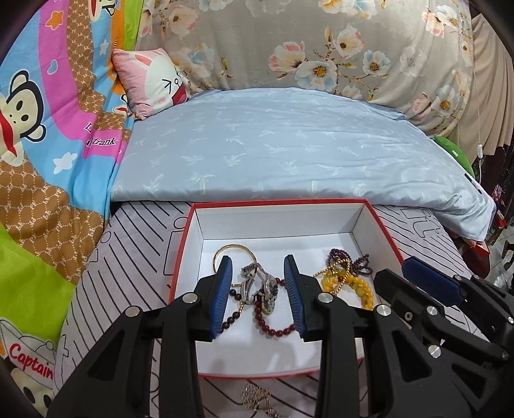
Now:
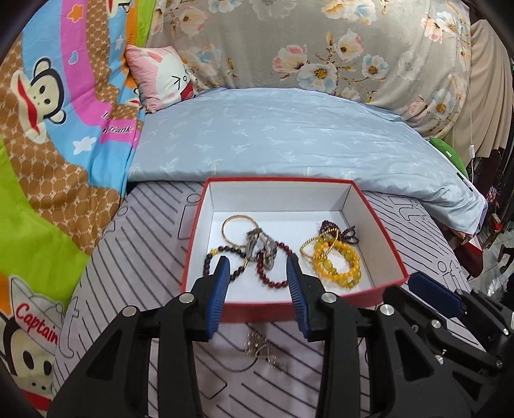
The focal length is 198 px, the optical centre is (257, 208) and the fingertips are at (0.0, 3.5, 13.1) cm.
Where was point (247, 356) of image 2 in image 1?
[246, 410]
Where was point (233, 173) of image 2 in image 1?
[224, 193]
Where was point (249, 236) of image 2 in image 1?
[245, 273]
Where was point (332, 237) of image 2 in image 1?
[342, 269]
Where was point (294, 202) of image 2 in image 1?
[298, 226]
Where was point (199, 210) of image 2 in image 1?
[183, 242]
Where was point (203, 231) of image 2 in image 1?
[190, 266]
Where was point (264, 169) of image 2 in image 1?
[262, 186]
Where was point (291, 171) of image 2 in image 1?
[293, 188]
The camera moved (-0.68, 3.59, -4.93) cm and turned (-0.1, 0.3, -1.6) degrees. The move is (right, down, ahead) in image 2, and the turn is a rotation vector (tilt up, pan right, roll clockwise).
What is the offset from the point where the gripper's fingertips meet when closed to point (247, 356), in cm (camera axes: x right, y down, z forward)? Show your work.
Match in image 1: (246, 410)
Lens distortion: too large to triangulate
Estimated depth ≈ 15.9 cm
Right of the camera ≈ -0.9 cm
Down from the camera ≈ 15.0 cm
From the fingertips = (right, down, depth) − fingertips = (-0.9, 15.0, 15.9) − (0.0, 3.5, 13.1) = (-0.9, 11.5, 2.8) cm
Between the fingers? no
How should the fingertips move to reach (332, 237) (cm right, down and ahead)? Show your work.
Match in image 1: (342, 269)
Lens distortion: too large to triangulate
Estimated depth ≈ 27.2 cm
Right of the camera ≈ 10.9 cm
Down from the camera ≈ 4.2 cm
From the fingertips = (right, down, depth) − fingertips = (10.9, 4.2, 27.2) − (0.0, 3.5, 13.1) = (10.9, 0.7, 14.1) cm
Between the fingers? no
